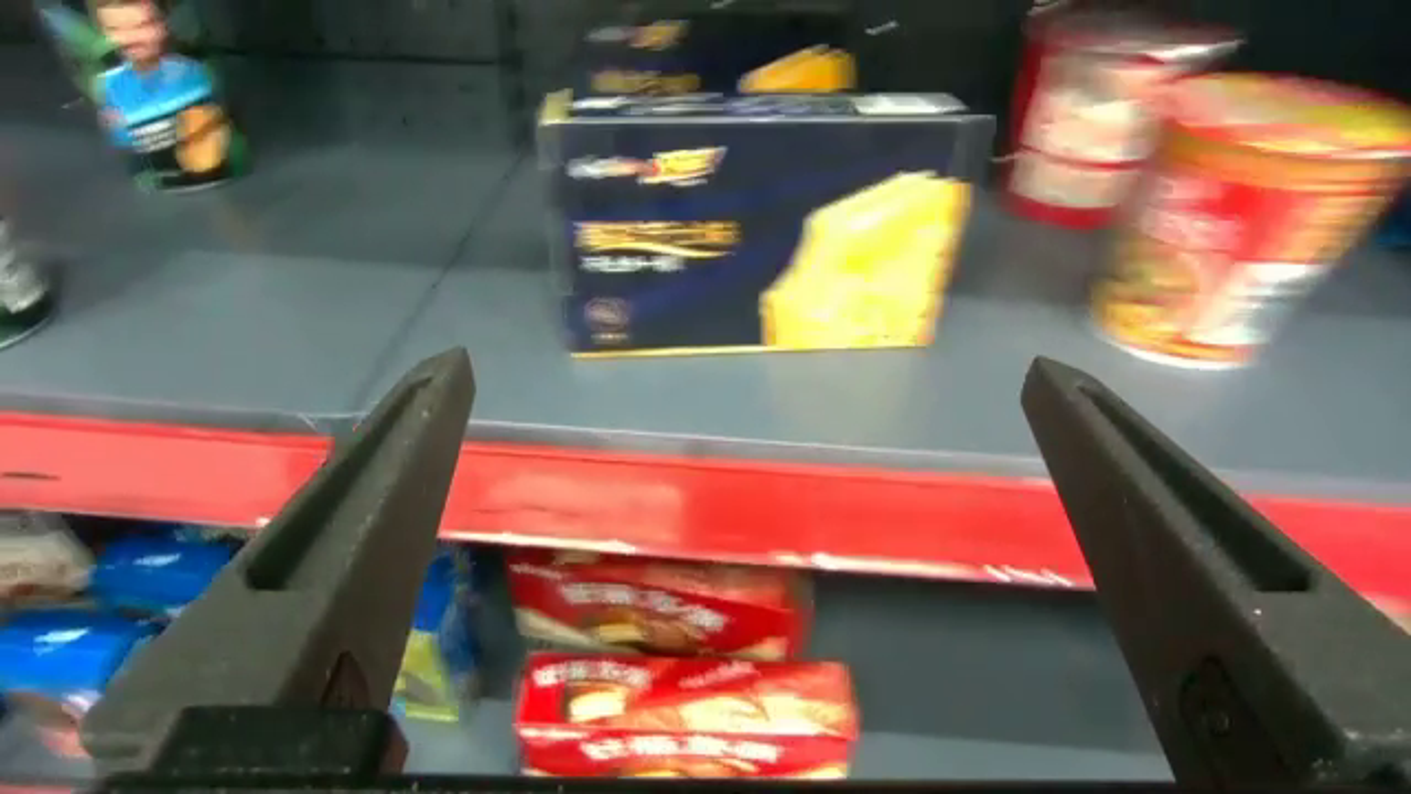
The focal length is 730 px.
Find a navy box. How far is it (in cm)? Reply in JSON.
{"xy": [757, 212], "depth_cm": 28.5}
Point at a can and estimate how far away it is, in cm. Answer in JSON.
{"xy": [1275, 177], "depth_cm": 27.6}
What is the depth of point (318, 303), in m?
0.354
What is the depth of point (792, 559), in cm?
28.6
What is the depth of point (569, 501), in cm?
28.4
